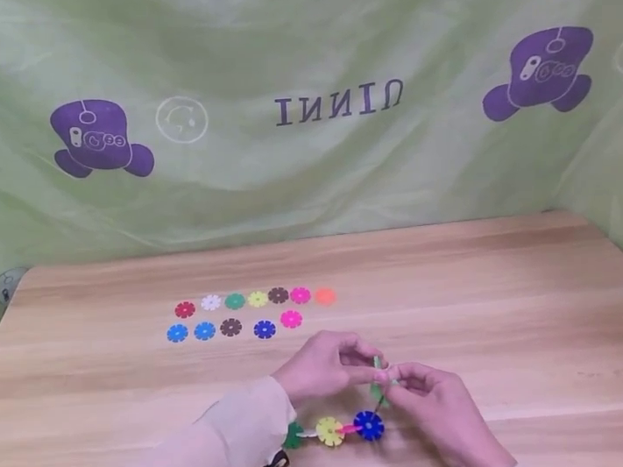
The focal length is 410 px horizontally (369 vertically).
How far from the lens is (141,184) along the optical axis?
0.580 meters

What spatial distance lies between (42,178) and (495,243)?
0.740m

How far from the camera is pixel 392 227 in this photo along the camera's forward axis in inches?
30.76

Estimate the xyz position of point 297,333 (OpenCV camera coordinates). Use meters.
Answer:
(-0.022, 0.163, 0.612)

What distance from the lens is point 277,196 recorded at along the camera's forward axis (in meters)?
0.672

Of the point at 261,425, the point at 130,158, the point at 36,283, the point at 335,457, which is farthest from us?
the point at 36,283

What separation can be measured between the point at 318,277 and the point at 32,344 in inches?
18.56

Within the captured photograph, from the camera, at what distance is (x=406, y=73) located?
0.575 metres

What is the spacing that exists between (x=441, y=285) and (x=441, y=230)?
145mm

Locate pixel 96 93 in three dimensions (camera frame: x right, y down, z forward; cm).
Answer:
(-27.2, -19.8, 47.5)

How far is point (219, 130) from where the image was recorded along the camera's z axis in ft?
1.840

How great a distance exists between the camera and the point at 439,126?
65.6 cm

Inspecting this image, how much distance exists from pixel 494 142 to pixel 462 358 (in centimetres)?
36.5

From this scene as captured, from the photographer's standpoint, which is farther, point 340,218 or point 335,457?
point 340,218

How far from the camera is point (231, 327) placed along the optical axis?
2.017 ft

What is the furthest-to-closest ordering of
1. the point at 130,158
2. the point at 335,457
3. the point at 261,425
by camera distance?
the point at 130,158 → the point at 335,457 → the point at 261,425

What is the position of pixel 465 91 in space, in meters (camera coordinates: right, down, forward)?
(0.216, -0.226, 0.626)

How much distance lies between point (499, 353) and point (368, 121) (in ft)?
1.292

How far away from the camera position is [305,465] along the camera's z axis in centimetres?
47.9

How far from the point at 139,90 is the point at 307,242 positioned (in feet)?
1.331

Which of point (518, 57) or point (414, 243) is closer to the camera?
point (518, 57)

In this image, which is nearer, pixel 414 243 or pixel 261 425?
pixel 261 425

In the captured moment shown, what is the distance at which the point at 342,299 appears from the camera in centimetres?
65.6
